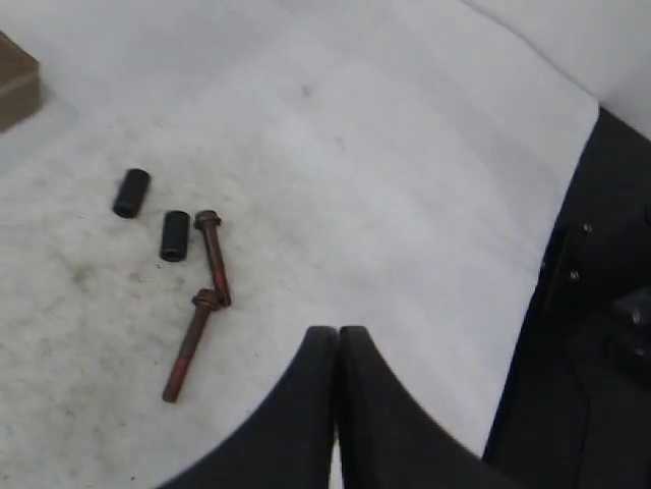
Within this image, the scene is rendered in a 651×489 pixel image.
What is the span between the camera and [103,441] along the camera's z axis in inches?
11.55

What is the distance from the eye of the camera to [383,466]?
6.5 centimetres

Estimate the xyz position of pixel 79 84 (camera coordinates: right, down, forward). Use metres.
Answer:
(-0.206, -0.116, 0.423)

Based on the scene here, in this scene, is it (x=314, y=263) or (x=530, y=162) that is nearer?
(x=314, y=263)

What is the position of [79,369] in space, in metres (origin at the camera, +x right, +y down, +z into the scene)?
(-0.150, 0.089, 0.309)

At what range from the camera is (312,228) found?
16.98 inches

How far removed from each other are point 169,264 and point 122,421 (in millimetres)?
109

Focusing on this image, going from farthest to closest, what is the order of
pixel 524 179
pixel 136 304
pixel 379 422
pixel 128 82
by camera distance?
pixel 524 179 → pixel 128 82 → pixel 136 304 → pixel 379 422

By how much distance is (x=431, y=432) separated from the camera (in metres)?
0.07

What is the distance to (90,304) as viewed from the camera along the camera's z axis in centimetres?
33.2

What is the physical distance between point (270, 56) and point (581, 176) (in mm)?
397

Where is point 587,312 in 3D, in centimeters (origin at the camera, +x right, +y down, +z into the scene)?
(25.7, 8.8, 49.8)

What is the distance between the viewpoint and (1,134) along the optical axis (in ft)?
1.22

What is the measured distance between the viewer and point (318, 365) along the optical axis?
0.10 metres

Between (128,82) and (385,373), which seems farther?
(128,82)

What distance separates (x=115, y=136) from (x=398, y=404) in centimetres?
38.7

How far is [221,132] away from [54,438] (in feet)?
0.88

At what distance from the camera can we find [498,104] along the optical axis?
0.64 meters

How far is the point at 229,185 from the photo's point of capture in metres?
0.42

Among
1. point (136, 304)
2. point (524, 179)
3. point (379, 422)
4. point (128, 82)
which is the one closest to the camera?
point (379, 422)

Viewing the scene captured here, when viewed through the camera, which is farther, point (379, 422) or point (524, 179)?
point (524, 179)

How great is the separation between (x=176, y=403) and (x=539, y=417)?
287 millimetres

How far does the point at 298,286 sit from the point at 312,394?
0.31m
